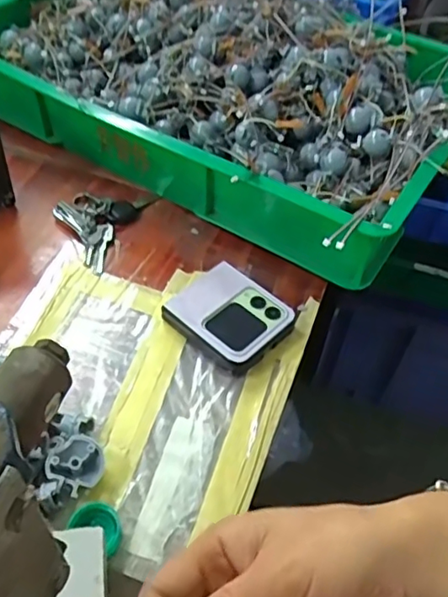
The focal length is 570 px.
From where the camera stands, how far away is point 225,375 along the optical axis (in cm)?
45.3

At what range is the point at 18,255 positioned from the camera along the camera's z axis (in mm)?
530

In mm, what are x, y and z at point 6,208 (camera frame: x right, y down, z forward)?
(-221, -92, 570)

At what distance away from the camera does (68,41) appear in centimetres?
66.7

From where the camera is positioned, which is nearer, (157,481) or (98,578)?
(98,578)

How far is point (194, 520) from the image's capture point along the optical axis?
377mm

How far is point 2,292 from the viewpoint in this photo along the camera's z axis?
1.637 ft

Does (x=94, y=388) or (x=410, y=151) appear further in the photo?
(x=410, y=151)

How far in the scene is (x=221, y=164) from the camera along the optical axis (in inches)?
19.46

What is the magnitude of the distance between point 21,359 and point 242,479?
22.8 cm

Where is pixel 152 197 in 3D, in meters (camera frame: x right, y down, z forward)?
(-0.076, -0.107, 0.597)

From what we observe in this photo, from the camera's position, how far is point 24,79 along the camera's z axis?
591 millimetres

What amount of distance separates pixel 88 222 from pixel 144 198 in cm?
7.6

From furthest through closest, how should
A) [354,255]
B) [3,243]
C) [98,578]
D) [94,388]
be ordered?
[3,243]
[354,255]
[94,388]
[98,578]

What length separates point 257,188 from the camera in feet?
1.586

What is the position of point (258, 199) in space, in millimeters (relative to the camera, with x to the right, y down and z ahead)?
(31, -86, 493)

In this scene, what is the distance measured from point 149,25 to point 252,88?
156 millimetres

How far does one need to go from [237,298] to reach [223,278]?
0.088ft

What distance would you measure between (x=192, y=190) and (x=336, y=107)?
0.165 m

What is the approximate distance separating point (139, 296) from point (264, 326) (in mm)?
114

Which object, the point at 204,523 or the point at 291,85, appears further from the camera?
the point at 291,85

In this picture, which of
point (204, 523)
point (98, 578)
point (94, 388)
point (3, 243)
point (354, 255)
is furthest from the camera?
point (3, 243)

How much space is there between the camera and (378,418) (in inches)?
48.53
